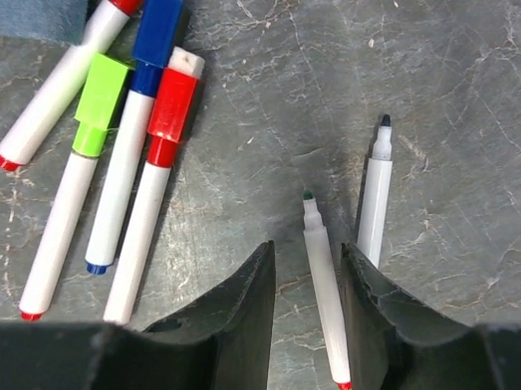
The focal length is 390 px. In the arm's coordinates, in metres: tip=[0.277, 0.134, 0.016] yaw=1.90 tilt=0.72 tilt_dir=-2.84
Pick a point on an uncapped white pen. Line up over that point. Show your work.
Uncapped white pen: at (328, 291)
Where the gripper would land: (307, 254)
Error right in the image ~ 0.008 m
Error up in the image ~ -0.016 m
Image right, in the arm's axes = (cos(yaw), sin(yaw)) = (cos(1.90), sin(1.90)) = (-0.323, 0.946)
Image up, in the arm's axes = (-sin(yaw), cos(yaw)) = (-0.946, -0.323)
Move = error right * image right + error up * image up = 0.008 * (-0.323, 0.946) + (-0.016) * (-0.946, -0.323) = (0.013, 0.013) m
New position = tip + move = (0.277, 0.134) + (0.013, 0.013) = (0.290, 0.147) m
Length of the move = sqrt(0.013**2 + 0.013**2) = 0.018 m
Lined up to begin with (within 0.02 m)? 0.018 < 0.02, so yes
